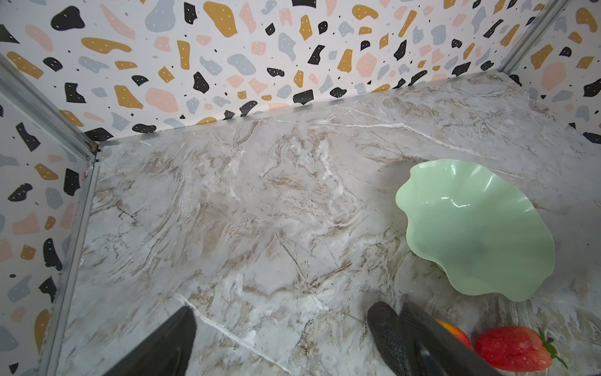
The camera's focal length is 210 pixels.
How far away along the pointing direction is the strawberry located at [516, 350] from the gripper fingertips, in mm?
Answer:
89
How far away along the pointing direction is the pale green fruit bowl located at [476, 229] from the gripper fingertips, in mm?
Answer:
246
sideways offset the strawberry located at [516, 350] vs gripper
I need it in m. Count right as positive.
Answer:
0.279
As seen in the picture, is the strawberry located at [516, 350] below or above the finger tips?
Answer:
below
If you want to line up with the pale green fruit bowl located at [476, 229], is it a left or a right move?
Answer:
right
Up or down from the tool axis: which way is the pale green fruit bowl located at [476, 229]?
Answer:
down
